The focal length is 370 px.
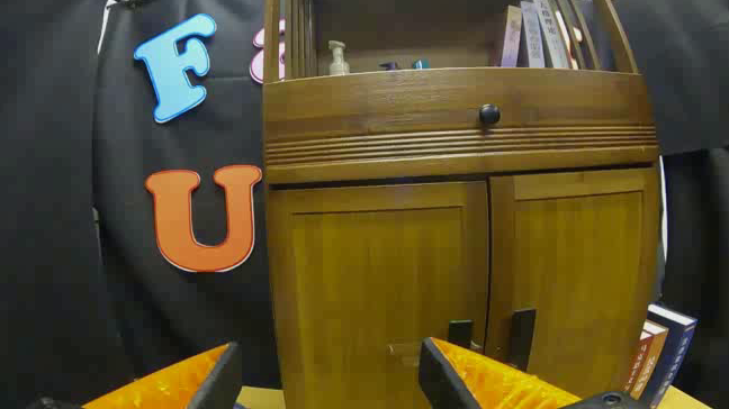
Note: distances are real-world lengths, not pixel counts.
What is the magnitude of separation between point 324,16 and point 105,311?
110.8cm

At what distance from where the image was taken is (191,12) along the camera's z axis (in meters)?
0.894

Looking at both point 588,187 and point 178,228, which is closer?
point 588,187

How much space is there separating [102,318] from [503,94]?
3.604 ft

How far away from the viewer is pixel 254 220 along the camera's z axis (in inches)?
35.64

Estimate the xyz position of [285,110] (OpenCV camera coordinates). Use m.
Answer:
(-0.105, -0.143, 0.457)

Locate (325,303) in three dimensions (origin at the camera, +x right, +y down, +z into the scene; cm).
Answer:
(-5.1, 15.4, 47.0)

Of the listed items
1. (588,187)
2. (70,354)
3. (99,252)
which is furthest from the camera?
(99,252)

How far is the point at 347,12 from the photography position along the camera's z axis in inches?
32.58

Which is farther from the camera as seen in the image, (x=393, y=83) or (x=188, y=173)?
(x=188, y=173)

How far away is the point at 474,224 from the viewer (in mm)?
449

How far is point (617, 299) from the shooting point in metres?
0.427

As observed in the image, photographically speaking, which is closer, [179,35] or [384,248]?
[384,248]

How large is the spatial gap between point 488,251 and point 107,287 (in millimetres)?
985

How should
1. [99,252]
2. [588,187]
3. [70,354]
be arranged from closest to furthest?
[588,187]
[70,354]
[99,252]

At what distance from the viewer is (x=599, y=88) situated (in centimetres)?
41.4

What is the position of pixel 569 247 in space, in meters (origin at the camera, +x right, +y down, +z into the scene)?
(0.281, 0.069, 0.433)

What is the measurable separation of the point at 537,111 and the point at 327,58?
0.586m

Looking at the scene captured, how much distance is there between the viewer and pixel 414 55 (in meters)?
0.849

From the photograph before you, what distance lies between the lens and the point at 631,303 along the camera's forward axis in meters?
0.425

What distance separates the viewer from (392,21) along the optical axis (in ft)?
2.742

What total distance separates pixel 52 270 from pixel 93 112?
55.8 centimetres

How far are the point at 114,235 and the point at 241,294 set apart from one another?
430mm
